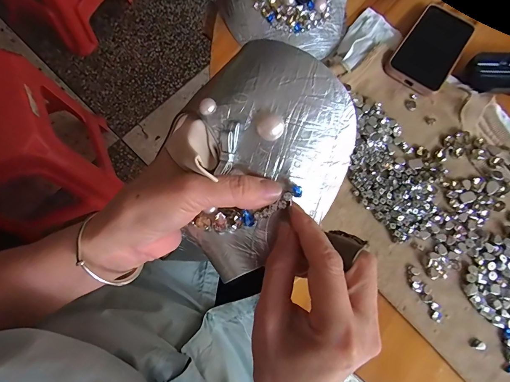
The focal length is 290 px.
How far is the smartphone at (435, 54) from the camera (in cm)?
39.5
